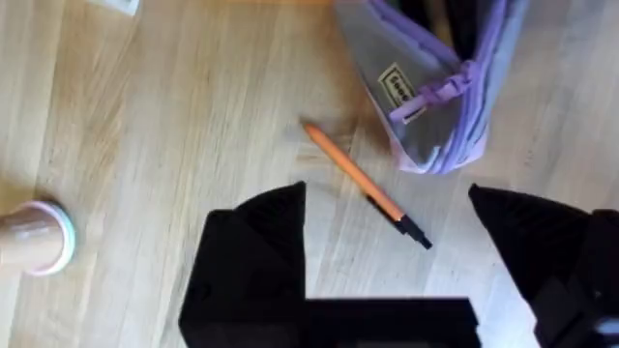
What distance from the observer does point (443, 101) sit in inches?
8.74

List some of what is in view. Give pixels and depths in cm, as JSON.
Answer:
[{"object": "small round tan cup", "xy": [35, 237], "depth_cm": 34.1}]

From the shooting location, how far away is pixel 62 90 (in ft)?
1.21

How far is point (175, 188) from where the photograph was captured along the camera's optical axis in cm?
34.8

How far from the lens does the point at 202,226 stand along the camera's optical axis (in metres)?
0.34

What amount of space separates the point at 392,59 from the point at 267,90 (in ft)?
0.40

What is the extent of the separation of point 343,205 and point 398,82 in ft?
0.39

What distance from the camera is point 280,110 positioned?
322mm

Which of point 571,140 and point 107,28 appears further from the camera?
point 107,28

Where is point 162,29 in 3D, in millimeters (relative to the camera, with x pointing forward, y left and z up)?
(341, 139, 143)

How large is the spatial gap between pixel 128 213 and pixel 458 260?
0.32m

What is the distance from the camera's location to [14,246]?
0.33 metres

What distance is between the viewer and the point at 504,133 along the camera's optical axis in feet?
0.94

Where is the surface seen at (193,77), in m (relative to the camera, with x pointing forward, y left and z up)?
(0.337, 0.108, 0.096)

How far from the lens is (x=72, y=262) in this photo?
14.88 inches

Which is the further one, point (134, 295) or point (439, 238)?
point (134, 295)

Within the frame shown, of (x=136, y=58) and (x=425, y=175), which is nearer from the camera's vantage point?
(x=425, y=175)

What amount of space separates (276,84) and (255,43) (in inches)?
1.65
